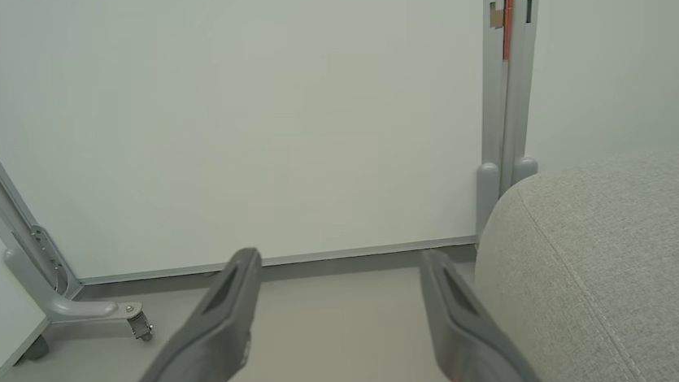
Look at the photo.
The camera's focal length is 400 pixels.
Input: So how far away from us is pixel column 676, row 279 in this picture?
A. 0.059 m
B. 0.129 m
C. 0.283 m
Output: C
Input: I'd like to know the distance between pixel column 166, row 158 and pixel column 676, row 279.
A. 7.087 m
B. 1.618 m
C. 3.386 m
D. 0.773 m
Output: D
Input: pixel column 324, row 366 further from lens than pixel column 115, row 315
A. No
B. Yes
Output: A
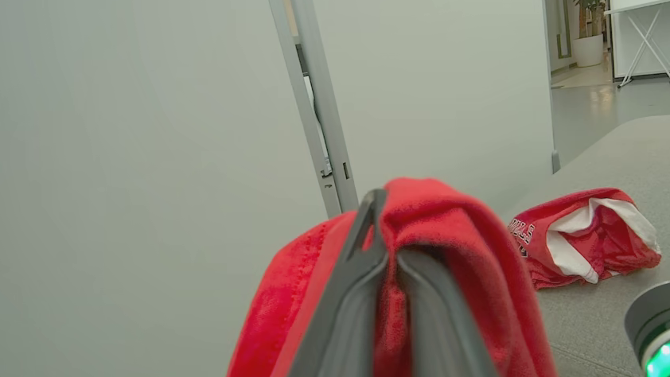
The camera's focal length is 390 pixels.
Input: So how far away from us is pixel column 647, row 113 in this picture?
A. 3.901 m
B. 1.576 m
C. 6.137 m
D. 2.480 m
Output: D
Input: I'd like to know the distance between pixel column 113, row 41 and pixel column 502, row 101.
A. 0.990 m
B. 2.068 m
Output: A
Input: pixel column 502, row 101 further from lens than pixel column 113, row 41
A. No
B. Yes
Output: B
